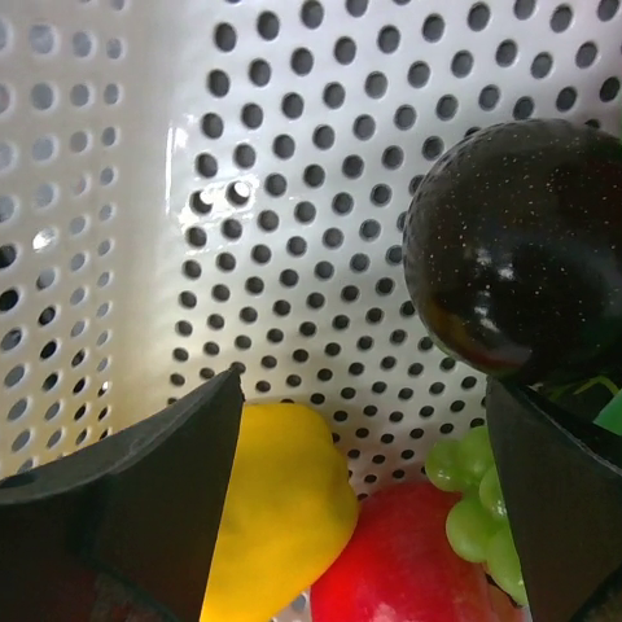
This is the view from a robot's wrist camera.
left or right from the gripper to the dark plum at pixel 539,248: right
jaw tips to the basket at pixel 150,195 forward along the approach axis: 4.9 cm
left/right shift for the red apple at pixel 398,556: 1.1 cm right
the yellow pepper at pixel 275,507 offset left or right of the fingertips: 2.6 cm left
